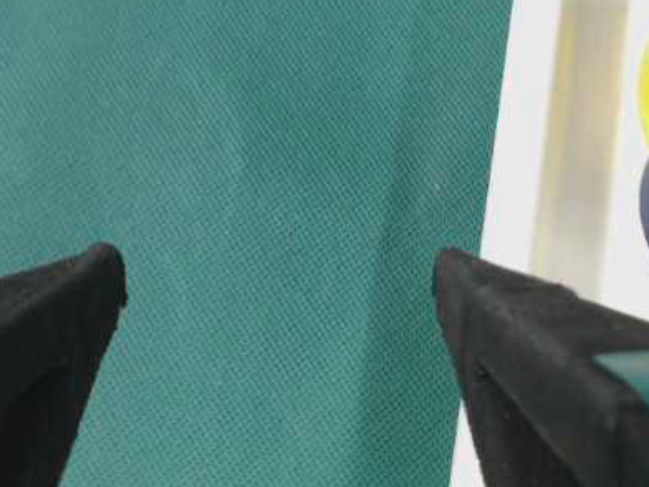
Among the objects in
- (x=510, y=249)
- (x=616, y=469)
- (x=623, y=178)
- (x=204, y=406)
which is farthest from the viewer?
(x=623, y=178)

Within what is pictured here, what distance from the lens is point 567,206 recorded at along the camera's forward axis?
26.4cm

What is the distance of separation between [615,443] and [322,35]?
0.638 ft

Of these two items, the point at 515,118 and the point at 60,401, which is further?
the point at 515,118

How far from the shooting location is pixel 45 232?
9.81 inches

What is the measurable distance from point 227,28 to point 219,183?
0.040 meters

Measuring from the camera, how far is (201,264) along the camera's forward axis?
0.252 m

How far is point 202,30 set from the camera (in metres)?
0.267

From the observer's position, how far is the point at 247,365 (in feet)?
0.814

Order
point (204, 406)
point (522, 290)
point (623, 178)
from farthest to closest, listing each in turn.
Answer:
point (623, 178)
point (204, 406)
point (522, 290)

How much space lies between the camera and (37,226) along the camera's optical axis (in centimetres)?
24.9

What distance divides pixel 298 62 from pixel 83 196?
0.206 ft

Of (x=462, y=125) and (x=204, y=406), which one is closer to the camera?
(x=204, y=406)

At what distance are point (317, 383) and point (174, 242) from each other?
0.047m

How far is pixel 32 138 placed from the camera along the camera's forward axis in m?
0.254

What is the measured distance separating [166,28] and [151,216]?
0.158 ft

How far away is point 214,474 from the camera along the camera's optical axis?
0.241m

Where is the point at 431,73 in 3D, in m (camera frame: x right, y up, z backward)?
(0.027, 0.043, -0.272)

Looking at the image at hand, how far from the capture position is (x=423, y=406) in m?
0.251

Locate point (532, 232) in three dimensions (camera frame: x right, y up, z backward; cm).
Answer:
(4.2, 0.2, -21.7)

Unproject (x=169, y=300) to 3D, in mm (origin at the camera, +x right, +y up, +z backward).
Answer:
(-36, -13, -249)

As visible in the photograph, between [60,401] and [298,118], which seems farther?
[298,118]

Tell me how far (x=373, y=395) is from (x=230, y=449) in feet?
0.115
